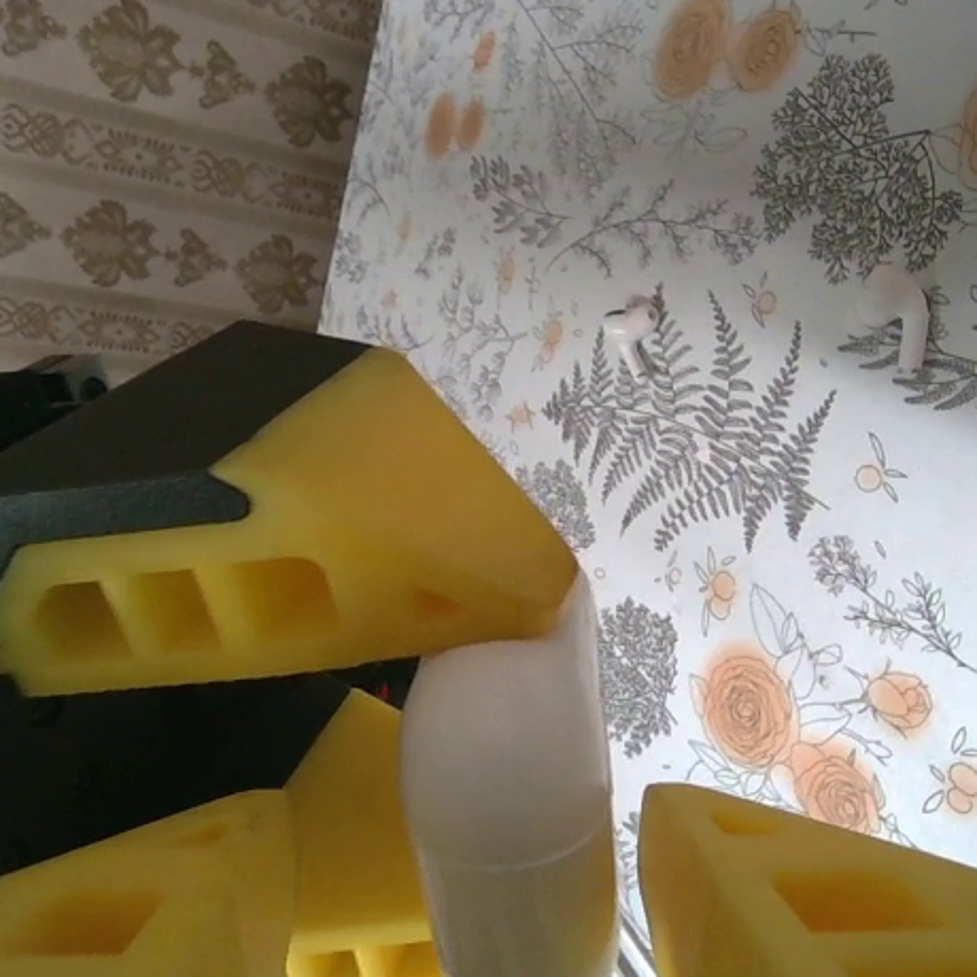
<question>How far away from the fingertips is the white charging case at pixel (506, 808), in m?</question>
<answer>0.013 m away.</answer>
